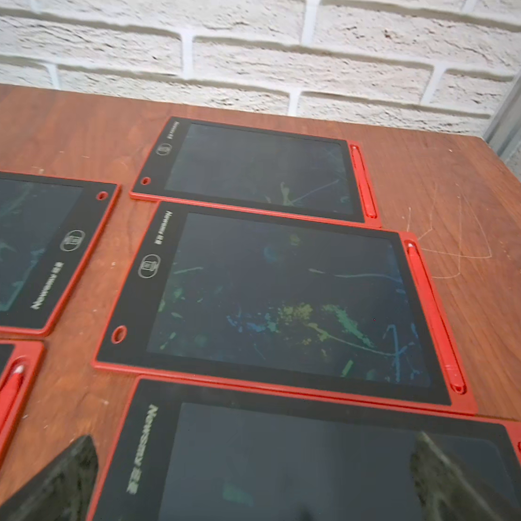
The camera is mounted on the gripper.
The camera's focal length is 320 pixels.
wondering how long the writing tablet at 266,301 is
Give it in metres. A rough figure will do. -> 0.22 m
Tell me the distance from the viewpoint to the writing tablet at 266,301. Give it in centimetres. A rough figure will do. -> 21 cm
